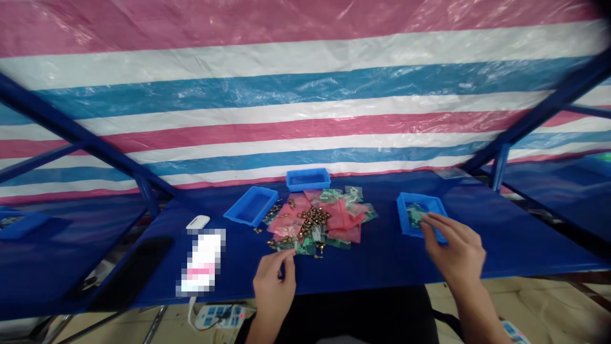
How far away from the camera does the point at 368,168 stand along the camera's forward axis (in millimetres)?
572

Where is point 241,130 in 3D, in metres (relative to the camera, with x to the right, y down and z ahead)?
(-0.182, -0.163, 0.433)

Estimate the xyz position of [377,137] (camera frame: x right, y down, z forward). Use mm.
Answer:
(229, -149, 473)

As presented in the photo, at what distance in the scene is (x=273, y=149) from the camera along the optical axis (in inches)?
19.42

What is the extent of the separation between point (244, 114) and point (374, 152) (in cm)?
42.9

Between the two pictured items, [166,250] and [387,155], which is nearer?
[166,250]

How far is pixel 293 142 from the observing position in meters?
0.481

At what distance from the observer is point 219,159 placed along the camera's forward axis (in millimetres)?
501

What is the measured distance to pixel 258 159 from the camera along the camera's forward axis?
1.680 feet

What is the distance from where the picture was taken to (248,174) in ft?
1.819

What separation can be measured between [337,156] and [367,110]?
0.658 ft

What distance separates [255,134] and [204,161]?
217 mm

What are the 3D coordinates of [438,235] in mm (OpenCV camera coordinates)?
(252, 155, 282)

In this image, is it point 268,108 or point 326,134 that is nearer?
point 268,108

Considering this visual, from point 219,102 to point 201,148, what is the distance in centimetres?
20.0

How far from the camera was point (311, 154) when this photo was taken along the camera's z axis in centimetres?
52.4

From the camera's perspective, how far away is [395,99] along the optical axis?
1.276ft

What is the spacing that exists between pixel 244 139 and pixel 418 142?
545 millimetres

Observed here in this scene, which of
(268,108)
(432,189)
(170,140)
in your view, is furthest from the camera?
(432,189)

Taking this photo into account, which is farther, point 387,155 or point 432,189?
point 432,189

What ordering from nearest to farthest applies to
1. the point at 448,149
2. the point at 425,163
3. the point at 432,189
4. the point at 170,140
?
the point at 170,140 → the point at 448,149 → the point at 425,163 → the point at 432,189

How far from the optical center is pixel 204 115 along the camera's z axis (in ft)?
1.271

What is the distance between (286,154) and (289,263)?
39.0cm
